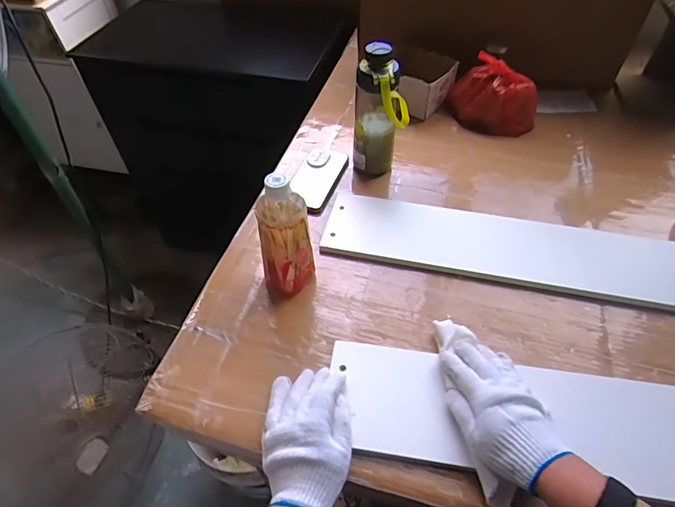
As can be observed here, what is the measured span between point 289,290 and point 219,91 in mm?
976

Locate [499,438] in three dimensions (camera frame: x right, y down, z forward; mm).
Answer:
(160, 183, 421)

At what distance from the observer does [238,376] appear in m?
0.536

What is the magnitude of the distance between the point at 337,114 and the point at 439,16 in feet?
1.281

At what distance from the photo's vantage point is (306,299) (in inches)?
24.76

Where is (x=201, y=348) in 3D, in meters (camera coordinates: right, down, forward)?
(-0.181, 0.127, 0.569)

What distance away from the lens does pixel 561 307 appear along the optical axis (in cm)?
60.6

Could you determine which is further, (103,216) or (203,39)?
(103,216)

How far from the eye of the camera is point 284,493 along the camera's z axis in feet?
1.380

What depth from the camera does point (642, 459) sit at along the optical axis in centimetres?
50.8

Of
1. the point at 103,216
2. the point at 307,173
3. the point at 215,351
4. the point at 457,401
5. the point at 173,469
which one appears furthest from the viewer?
the point at 103,216

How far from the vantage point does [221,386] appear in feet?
1.736

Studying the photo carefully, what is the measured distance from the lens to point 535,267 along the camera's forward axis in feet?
2.484

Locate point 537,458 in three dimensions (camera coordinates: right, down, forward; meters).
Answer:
(0.189, 0.193, 0.402)

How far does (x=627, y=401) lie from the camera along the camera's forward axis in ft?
1.681

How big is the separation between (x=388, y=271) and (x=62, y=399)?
892 mm

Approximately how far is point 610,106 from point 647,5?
0.245m

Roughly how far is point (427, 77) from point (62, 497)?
4.599 ft

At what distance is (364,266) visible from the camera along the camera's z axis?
66.2cm

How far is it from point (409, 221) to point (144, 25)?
109.5 centimetres

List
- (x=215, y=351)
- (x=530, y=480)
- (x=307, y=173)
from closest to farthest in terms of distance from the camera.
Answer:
(x=530, y=480) < (x=215, y=351) < (x=307, y=173)

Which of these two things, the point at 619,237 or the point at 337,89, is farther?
the point at 337,89

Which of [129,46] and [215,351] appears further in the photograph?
[129,46]
